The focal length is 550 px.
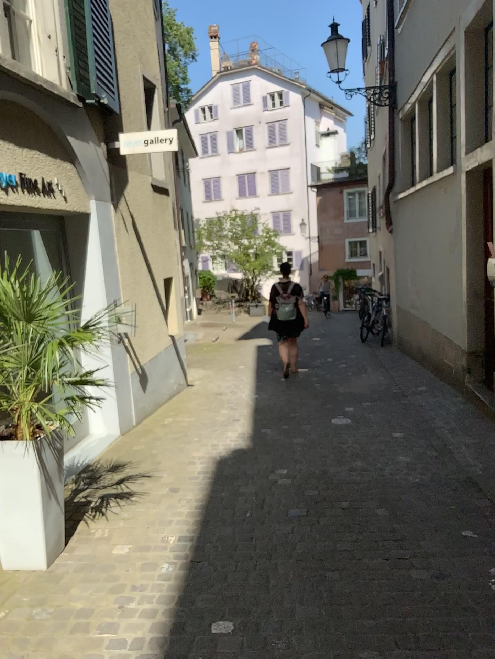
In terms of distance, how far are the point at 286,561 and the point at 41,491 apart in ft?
4.24

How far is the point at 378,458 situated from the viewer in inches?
166

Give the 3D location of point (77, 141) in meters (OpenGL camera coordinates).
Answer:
(-1.43, 1.56, -4.62)

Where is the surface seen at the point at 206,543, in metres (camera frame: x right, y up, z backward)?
(-0.23, -1.18, -3.03)

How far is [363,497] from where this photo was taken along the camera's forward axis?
353cm

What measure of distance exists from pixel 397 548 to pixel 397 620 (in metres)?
0.60

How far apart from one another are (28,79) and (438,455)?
13.1ft

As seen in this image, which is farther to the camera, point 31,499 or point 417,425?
point 417,425

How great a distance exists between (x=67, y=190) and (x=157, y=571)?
9.92 ft

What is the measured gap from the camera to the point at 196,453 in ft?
15.0

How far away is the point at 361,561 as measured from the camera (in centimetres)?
277

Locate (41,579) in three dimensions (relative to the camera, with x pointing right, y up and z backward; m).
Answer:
(-1.03, -1.26, -2.76)

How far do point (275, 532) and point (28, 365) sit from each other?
65.3 inches

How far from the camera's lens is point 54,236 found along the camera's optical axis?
188 inches

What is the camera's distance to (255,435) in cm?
499

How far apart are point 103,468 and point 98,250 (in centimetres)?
191

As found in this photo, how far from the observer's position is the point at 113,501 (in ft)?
12.0

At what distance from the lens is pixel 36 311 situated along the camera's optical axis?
9.27ft

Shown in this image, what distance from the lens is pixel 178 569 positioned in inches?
109
